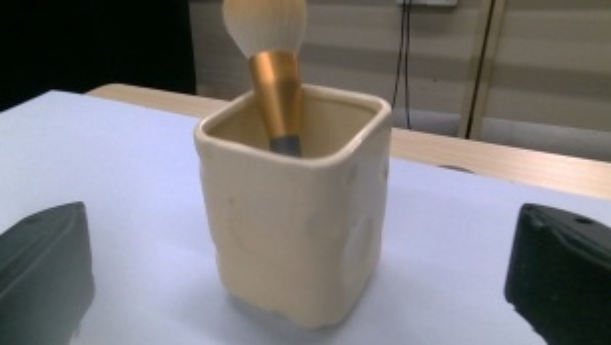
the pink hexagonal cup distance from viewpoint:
no pink hexagonal cup visible
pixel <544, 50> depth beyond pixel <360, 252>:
108 centimetres
